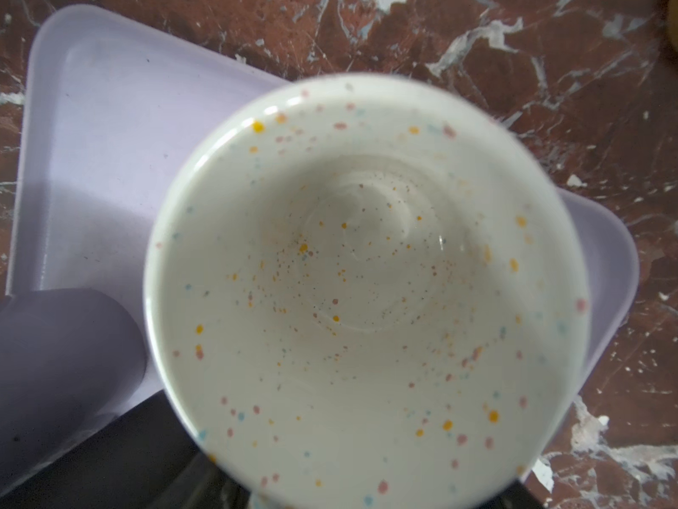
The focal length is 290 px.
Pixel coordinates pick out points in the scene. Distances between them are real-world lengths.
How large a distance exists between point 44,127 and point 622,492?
0.367 metres

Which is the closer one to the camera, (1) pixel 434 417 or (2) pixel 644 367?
(1) pixel 434 417

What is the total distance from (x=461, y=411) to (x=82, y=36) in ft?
0.752

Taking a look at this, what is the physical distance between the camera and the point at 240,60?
148 millimetres

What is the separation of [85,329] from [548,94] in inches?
9.93

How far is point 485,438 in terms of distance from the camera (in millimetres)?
63

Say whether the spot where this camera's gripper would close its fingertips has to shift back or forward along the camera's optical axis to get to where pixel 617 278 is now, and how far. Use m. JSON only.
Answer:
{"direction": "forward", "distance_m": 0.033}

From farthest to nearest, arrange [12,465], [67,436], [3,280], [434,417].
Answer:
1. [3,280]
2. [67,436]
3. [12,465]
4. [434,417]

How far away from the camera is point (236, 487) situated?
7.0 cm

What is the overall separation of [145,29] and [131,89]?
3.0 centimetres

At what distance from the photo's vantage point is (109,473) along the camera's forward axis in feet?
0.305

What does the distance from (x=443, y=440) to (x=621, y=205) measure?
139mm

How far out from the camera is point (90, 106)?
15.9 centimetres

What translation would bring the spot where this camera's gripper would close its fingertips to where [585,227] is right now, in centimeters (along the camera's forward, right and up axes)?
(3.3, 11.0, 6.2)

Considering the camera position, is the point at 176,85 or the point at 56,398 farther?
the point at 176,85

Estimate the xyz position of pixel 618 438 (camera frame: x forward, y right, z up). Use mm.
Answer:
(149, 148, -91)

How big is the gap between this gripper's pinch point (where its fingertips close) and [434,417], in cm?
3.4

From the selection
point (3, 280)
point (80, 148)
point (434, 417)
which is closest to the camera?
point (434, 417)

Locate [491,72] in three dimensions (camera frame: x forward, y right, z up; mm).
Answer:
(131, 70, 78)

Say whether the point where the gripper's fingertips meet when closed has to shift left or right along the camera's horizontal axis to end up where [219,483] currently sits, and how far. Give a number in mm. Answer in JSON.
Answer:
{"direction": "left", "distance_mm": 27}

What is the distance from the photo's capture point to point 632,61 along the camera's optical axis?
0.123 meters

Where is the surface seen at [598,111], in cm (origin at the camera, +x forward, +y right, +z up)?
(12.8, 11.6, 6.0)

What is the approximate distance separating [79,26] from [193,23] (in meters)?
0.056

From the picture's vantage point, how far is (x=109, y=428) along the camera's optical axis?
11.6 centimetres

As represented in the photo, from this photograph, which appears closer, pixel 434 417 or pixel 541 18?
pixel 434 417

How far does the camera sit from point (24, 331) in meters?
0.131

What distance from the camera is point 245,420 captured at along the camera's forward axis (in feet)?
0.234
